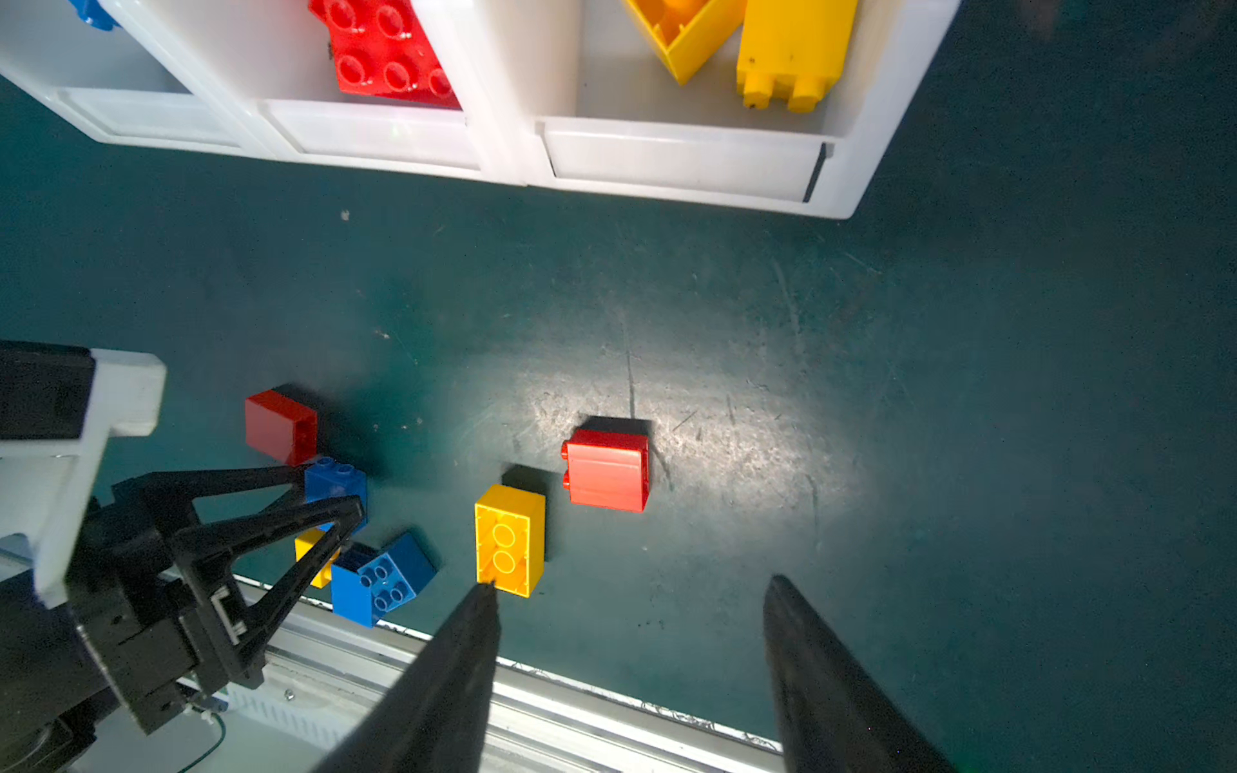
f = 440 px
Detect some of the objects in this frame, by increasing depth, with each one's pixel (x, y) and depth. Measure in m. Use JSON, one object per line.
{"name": "yellow toy block", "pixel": [794, 51], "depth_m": 0.134}
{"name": "red toy block", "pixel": [380, 47], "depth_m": 0.164}
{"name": "white plastic bin", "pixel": [268, 64], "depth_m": 0.173}
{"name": "white plastic bin", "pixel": [660, 86], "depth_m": 0.174}
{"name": "red toy block", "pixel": [609, 470], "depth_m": 0.211}
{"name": "yellow toy block", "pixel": [510, 522], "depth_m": 0.226}
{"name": "blue toy block", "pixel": [402, 571], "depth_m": 0.263}
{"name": "blue toy block", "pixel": [352, 600], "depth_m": 0.283}

